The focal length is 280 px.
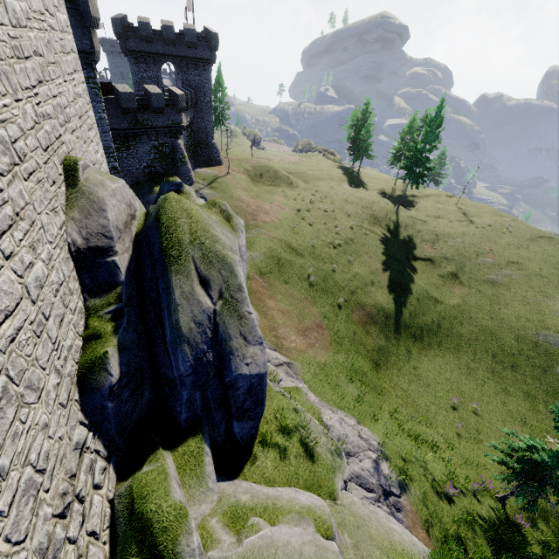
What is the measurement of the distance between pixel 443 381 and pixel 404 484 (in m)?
13.1

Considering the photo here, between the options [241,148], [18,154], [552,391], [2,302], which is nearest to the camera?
[2,302]

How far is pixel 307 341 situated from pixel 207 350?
1365 cm

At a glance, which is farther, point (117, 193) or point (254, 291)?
point (254, 291)

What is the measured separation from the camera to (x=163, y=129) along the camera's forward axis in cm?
3100

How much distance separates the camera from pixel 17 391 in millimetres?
3848

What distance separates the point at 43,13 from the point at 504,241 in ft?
164

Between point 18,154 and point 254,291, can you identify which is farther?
point 254,291

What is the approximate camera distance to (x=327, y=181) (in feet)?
161

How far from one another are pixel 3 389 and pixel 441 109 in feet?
148

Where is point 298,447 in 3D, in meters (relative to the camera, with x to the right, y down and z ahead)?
(0.65, 5.79, 9.63)

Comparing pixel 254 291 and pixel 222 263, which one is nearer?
pixel 222 263

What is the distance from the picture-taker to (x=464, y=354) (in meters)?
26.3

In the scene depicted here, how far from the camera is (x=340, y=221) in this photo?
122ft

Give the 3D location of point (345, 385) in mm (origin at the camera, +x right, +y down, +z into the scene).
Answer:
(4343, 6989, 18406)

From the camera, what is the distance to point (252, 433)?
30.1 feet

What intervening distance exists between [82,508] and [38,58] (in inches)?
352

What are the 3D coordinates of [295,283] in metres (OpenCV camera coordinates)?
(1.43, 0.35, 24.77)

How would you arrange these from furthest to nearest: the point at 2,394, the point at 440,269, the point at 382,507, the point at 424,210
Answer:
the point at 424,210, the point at 440,269, the point at 382,507, the point at 2,394

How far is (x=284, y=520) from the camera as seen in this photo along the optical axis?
254 inches

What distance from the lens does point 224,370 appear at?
786 cm

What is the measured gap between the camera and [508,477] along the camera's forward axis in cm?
1304

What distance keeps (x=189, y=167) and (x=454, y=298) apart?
114 feet
